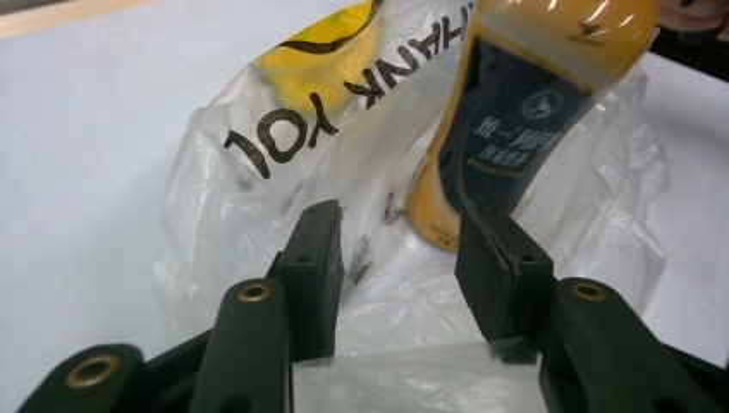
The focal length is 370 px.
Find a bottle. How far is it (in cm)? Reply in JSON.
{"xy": [551, 49], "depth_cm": 11.8}
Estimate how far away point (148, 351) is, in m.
0.151
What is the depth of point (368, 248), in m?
0.197
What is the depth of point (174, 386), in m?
0.061
